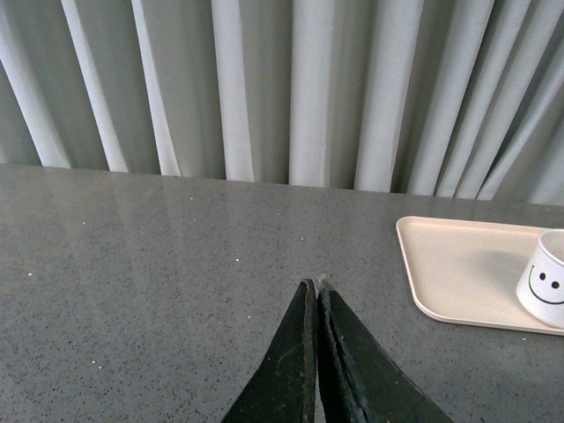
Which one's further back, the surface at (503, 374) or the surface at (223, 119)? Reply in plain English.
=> The surface at (223, 119) is the more distant one.
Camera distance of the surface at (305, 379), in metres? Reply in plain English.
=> Roughly 0.06 meters from the viewpoint.
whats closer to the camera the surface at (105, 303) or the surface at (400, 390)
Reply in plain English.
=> The surface at (400, 390) is the nearer one.
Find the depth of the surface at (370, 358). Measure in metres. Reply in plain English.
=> I'd estimate 0.07 meters.
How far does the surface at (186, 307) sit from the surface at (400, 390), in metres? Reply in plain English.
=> They're about 0.39 meters apart.
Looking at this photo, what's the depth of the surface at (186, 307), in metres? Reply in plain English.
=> 0.42 meters from the camera.
